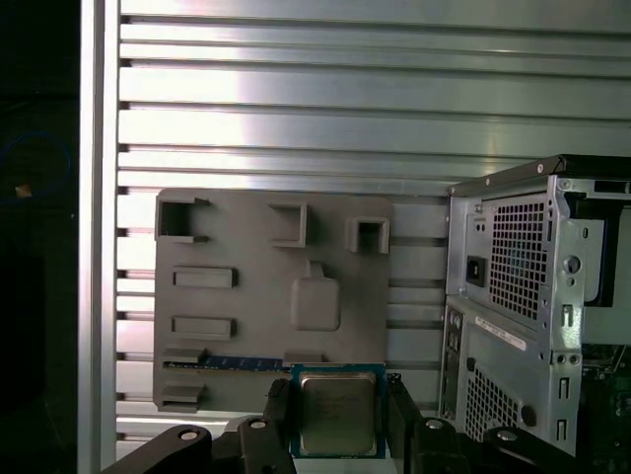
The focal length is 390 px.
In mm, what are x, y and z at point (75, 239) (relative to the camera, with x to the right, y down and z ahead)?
(-745, -7, 1196)

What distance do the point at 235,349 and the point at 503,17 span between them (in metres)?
0.401

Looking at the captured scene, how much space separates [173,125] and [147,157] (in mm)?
39

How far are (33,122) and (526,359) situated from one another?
1.442m

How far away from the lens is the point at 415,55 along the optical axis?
364 millimetres

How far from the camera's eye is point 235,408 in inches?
14.54

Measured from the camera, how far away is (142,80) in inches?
14.35

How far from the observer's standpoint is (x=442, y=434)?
0.334 feet

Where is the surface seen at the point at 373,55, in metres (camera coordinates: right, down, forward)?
(0.054, -0.174, 0.364)

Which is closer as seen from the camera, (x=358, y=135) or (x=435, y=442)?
(x=435, y=442)

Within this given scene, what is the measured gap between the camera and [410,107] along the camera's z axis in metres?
0.366

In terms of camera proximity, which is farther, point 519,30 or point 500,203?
point 519,30

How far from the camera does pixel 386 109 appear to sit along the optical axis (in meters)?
0.366

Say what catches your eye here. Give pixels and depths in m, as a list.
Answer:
- long memory stick [246, 363]: 0.354 m
- cpu [336, 413]: 0.149 m

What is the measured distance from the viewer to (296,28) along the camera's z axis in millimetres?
363

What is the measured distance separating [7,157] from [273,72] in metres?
1.229

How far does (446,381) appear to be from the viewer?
355mm

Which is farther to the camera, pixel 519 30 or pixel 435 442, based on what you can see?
pixel 519 30
